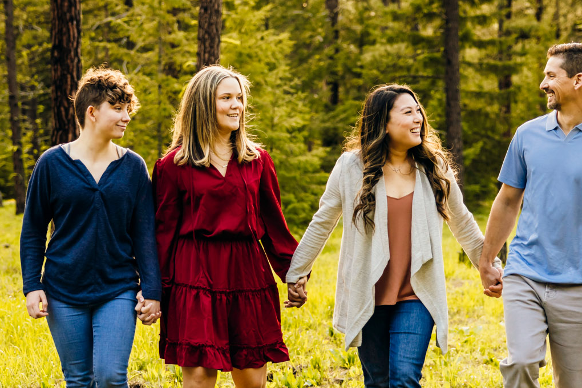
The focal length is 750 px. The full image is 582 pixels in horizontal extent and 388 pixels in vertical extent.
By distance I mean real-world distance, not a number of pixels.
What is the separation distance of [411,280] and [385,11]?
64.9 feet

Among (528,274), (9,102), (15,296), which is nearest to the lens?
(528,274)

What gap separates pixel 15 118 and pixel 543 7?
859 inches

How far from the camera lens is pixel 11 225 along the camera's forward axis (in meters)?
21.4

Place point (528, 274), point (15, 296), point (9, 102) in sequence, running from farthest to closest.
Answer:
point (9, 102)
point (15, 296)
point (528, 274)

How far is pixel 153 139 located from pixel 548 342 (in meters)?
12.7

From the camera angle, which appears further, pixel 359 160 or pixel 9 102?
pixel 9 102

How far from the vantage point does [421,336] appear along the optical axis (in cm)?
401

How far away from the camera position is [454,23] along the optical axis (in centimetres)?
1990

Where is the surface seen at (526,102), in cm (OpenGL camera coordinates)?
(806, 309, -2560)

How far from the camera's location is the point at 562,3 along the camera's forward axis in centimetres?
3449

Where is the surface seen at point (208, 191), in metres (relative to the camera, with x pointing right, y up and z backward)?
(-0.46, 0.01, -4.22)

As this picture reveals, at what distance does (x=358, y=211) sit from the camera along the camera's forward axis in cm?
419

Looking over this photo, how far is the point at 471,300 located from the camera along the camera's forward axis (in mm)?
9463

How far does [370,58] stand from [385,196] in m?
18.6

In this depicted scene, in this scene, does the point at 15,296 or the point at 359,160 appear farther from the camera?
the point at 15,296

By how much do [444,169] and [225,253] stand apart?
4.45 feet

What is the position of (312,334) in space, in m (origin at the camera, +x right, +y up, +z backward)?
(0.23, -1.49, -7.81)

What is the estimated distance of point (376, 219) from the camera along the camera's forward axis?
4150mm

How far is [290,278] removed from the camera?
4382 millimetres

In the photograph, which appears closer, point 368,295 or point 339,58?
point 368,295

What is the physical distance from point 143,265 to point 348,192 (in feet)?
4.06

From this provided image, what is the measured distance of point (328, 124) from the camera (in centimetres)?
2287
